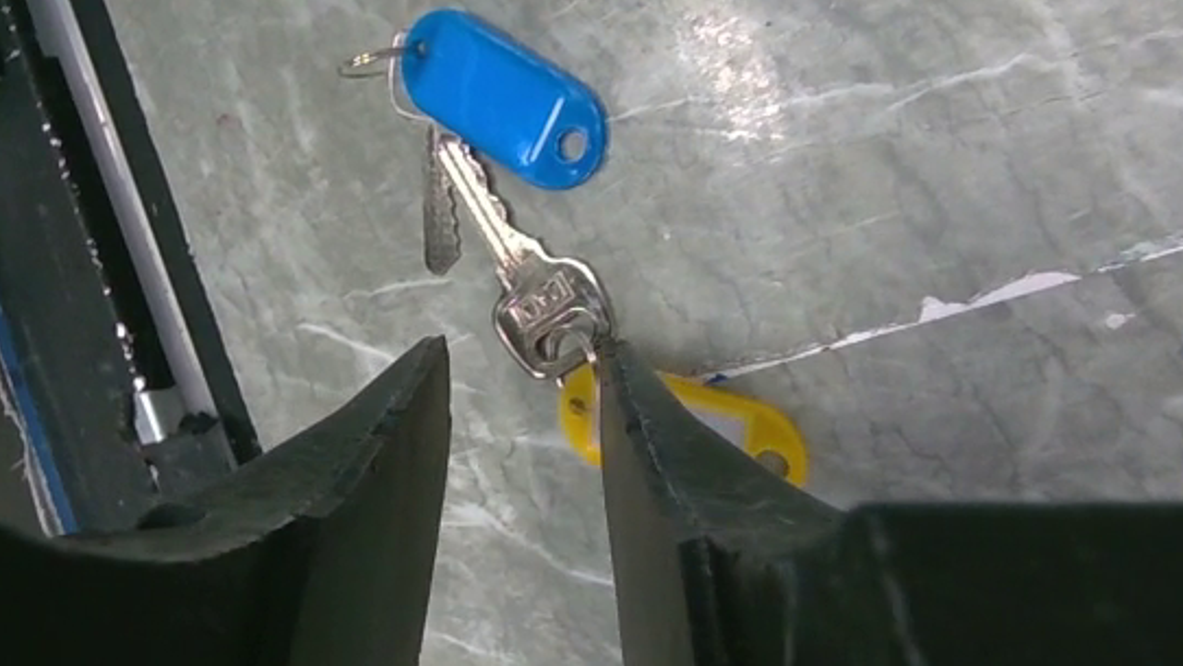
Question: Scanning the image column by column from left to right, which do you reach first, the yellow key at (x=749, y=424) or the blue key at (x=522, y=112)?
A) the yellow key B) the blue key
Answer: B

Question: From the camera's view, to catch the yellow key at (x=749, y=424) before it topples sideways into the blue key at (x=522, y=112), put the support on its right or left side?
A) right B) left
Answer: B

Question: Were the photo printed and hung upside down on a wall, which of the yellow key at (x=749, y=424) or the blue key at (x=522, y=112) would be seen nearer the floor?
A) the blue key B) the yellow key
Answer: A

